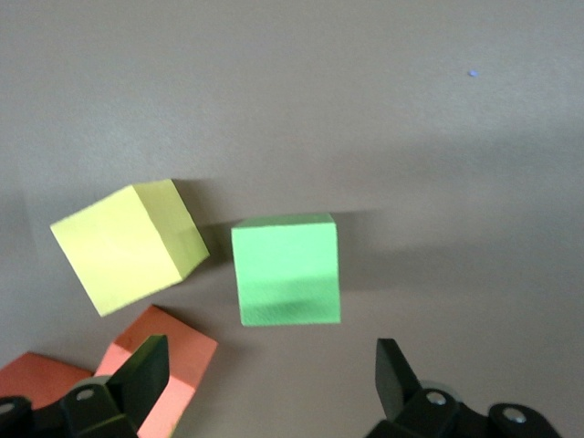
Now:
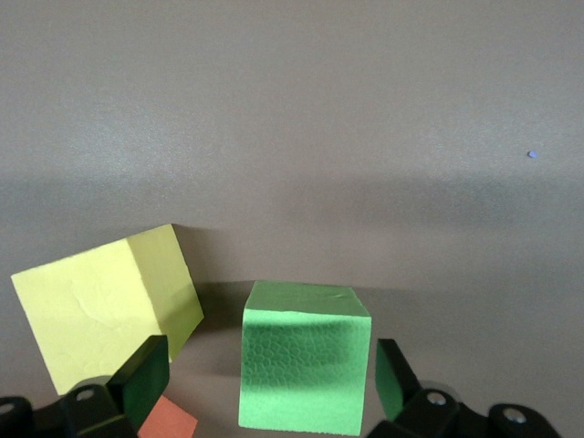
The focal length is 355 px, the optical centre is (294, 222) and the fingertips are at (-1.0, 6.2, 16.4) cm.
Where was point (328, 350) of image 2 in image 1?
[304, 255]
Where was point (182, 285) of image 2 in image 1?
[187, 226]
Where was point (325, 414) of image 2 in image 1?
[309, 307]
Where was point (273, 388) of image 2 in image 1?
[265, 291]
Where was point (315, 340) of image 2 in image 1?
[293, 248]
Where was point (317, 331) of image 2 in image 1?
[293, 240]
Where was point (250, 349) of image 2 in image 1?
[242, 261]
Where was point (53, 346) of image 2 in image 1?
[90, 278]
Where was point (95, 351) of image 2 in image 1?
[123, 280]
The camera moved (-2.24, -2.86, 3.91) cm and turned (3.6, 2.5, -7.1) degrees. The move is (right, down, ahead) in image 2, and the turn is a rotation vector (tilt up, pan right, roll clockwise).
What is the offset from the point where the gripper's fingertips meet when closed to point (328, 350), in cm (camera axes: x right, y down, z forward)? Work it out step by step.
In image 1: (304, 255)
Lens distortion: small
Without the rotation = (304, 255) rotated by (-3.6, -2.5, 7.1) degrees = (283, 278)
Parallax in y = 278 - 350 = -72 px
Pixels from centre = 278 - 222 = 56 px
Depth = (focal length × move down - pixels from centre × move ahead) / parallax = (355 × (-2.86) - 56 × 3.91) / (-72) = (-1015.3 - 218.96) / (-72) = -1234.26 / (-72) = 17.1 cm
Right of the camera = (x - centre x) × depth / focal length = (328 - 294) × 17.1 / 355 = 1.6 cm
Down from the camera = (y - centre y) × depth / focal length = (350 - 222) × 17.1 / 355 = 6.2 cm
Offset = (right, down, depth) - fingertips = (1.6, 6.2, 17.1) - (-1.0, 6.2, 16.4) = (2.6, 0.0, 0.7) cm
Between the fingers? maybe
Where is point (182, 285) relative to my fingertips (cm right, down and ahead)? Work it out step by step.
In image 1: (187, 226)
Lens distortion: small
Without the rotation = (187, 226) rotated by (-3.6, -2.5, 7.1) degrees = (169, 234)
Parallax in y = 234 - 285 = -51 px
Pixels from centre = 234 - 222 = 12 px
Depth = (focal length × move down - pixels from centre × move ahead) / parallax = (355 × (-2.86) - 12 × 3.91) / (-51) = (-1015.3 - 46.92) / (-51) = -1062.22 / (-51) = 20.8 cm
Right of the camera = (x - centre x) × depth / focal length = (182 - 294) × 20.8 / 355 = -6.6 cm
Down from the camera = (y - centre y) × depth / focal length = (285 - 222) × 20.8 / 355 = 3.7 cm
Offset = (right, down, depth) - fingertips = (-6.6, 3.7, 20.8) - (-1.0, 6.2, 16.4) = (-5.6, -2.5, 4.4) cm
Between the fingers? no
